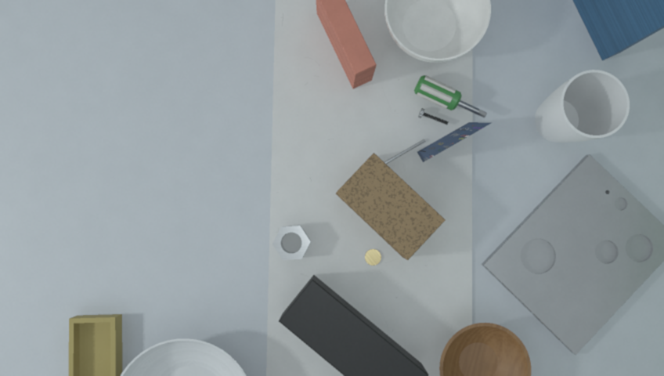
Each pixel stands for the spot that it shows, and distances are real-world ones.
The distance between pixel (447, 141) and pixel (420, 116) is 2.0 in.
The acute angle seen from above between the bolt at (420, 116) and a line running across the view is 21°.
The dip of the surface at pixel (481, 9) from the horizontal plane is 72°.
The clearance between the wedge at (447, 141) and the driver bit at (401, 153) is 0.2 in.
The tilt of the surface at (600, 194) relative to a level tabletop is 0°.
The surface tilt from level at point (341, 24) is 0°.
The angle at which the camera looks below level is 87°.
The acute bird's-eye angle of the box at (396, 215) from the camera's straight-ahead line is 49°.
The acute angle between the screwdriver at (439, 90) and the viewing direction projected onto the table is 67°.
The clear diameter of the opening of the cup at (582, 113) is 2.6 in.
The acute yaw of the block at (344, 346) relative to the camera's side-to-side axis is 39°.
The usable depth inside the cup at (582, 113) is 3.4 in.
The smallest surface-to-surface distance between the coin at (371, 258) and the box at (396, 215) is 0.6 in.
